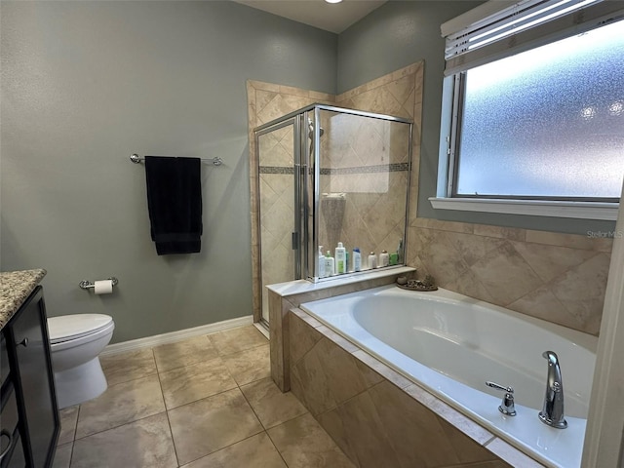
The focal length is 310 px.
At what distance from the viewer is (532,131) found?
174cm

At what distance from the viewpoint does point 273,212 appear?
103 inches

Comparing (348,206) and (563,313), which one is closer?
(563,313)

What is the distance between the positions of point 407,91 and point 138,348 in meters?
2.78

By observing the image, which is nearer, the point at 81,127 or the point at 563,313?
the point at 563,313

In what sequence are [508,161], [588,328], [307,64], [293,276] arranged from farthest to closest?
[307,64] > [293,276] > [508,161] > [588,328]

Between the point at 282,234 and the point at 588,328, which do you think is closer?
the point at 588,328

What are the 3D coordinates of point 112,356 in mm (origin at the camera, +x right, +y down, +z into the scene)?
(-1459, 895, 2291)

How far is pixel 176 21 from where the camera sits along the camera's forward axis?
2.23 metres

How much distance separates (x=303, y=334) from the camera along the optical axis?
67.6 inches

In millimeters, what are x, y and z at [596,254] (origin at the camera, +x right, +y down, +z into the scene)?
(1325, 98, 1460)

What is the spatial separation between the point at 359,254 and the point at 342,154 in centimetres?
75

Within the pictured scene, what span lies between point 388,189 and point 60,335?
88.4 inches

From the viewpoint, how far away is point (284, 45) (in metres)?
2.65

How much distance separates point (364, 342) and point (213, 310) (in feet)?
5.32

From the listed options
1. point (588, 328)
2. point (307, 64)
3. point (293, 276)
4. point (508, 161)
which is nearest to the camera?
point (588, 328)

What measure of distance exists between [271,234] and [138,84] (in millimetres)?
1426

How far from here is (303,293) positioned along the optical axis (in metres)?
1.90

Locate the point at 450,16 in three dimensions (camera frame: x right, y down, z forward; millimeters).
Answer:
(865, -1357, 1950)

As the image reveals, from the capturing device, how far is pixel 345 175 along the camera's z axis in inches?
93.7

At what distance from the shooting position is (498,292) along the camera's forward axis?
73.4 inches

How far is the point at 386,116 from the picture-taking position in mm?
2221

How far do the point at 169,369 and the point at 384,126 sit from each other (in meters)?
2.28
